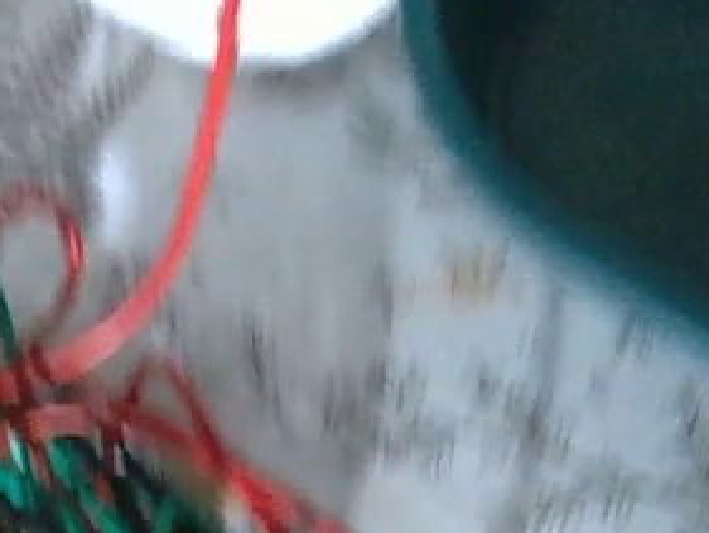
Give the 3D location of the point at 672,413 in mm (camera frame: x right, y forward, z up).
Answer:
(62, 202, -29)

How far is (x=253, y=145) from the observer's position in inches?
8.61

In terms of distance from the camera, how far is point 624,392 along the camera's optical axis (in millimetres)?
203

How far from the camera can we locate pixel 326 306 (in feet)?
0.693

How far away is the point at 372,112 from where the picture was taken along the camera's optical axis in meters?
0.218

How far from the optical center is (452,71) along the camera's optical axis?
0.491 feet

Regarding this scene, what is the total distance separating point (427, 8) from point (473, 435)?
90 mm

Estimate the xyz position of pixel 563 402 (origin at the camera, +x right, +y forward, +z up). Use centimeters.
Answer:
(4.1, 20.4, -2.8)

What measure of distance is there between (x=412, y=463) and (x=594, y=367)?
0.133 ft

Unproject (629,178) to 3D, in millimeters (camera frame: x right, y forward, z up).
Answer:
(53, 207, 16)

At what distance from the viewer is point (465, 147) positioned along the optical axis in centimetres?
14.6

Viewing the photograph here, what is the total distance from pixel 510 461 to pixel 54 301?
0.343 feet

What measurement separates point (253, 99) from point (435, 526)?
0.325ft

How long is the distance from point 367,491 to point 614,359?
0.182 feet

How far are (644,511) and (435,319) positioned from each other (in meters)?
0.056

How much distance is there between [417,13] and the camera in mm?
150

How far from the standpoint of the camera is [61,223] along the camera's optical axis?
219 millimetres

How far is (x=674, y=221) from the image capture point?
20.5 centimetres
